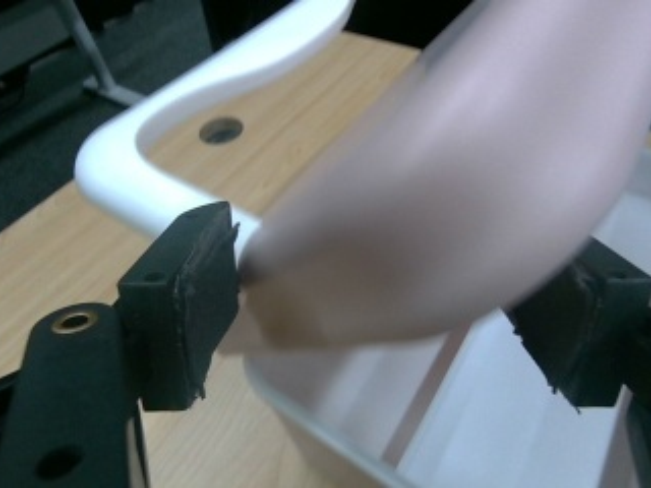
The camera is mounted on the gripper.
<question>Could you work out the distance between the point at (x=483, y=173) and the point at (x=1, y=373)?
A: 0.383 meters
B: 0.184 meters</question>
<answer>A: 0.383 meters</answer>
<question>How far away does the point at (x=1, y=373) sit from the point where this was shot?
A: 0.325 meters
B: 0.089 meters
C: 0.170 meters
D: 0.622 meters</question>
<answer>A: 0.325 meters</answer>
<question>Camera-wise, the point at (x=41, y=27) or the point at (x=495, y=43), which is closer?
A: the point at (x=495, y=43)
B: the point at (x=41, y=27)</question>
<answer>A: the point at (x=495, y=43)</answer>
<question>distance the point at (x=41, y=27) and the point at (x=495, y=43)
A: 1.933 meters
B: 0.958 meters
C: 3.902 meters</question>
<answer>A: 1.933 meters</answer>
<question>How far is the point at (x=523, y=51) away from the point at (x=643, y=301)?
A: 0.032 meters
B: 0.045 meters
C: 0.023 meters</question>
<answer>B: 0.045 meters</answer>
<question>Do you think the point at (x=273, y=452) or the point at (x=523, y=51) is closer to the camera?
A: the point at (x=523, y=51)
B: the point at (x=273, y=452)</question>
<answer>A: the point at (x=523, y=51)</answer>
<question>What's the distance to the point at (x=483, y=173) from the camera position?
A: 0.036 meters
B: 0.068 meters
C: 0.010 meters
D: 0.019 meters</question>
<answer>B: 0.068 meters</answer>
